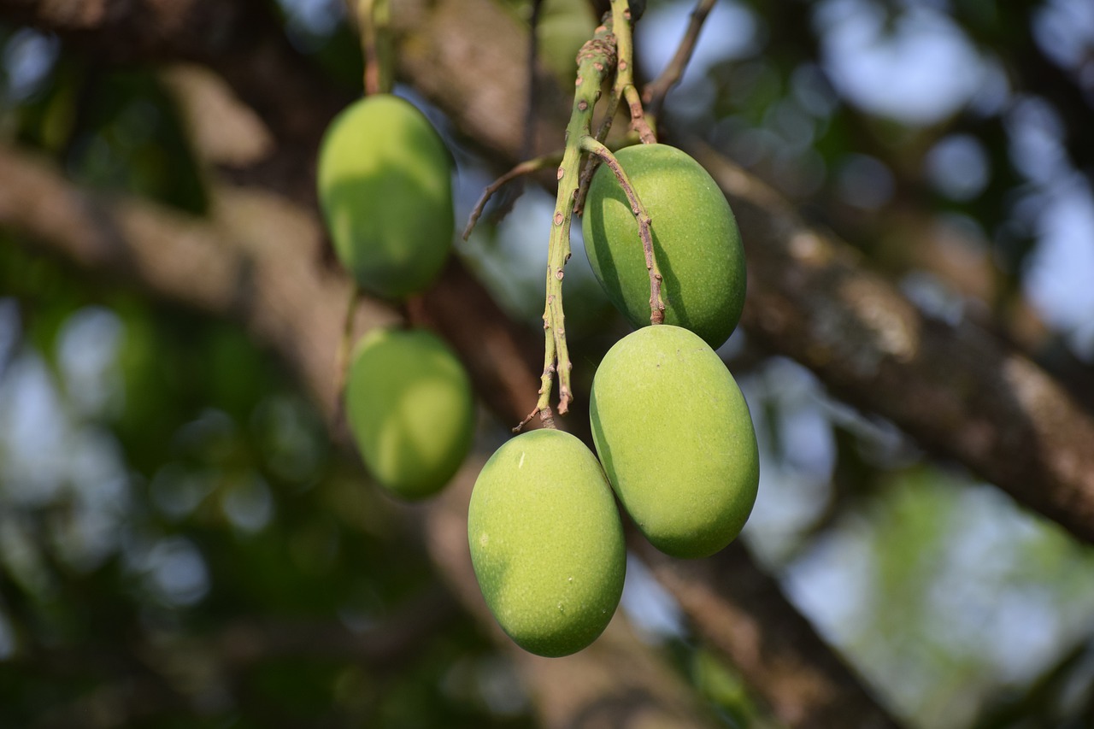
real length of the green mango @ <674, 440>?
9.9 cm

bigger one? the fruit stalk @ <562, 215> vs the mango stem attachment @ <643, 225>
the fruit stalk

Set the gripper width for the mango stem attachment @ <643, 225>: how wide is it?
0.5 cm

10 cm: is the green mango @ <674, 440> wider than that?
no

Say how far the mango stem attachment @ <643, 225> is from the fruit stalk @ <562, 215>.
3.4 cm

